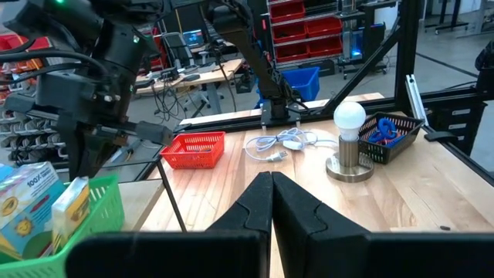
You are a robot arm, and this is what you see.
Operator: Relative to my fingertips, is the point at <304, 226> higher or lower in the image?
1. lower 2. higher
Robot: 1.
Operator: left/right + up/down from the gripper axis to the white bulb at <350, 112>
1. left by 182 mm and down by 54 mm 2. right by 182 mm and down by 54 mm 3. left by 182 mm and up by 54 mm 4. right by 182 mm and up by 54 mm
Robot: 2.
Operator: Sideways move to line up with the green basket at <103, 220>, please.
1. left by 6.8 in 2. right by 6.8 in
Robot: 1.
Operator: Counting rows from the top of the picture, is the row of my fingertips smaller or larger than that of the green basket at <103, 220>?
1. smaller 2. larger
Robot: 1.
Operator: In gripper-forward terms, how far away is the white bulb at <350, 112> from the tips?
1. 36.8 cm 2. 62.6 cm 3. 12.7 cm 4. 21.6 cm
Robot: 1.
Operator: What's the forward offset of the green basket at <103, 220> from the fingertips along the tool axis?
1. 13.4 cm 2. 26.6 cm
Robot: 1.
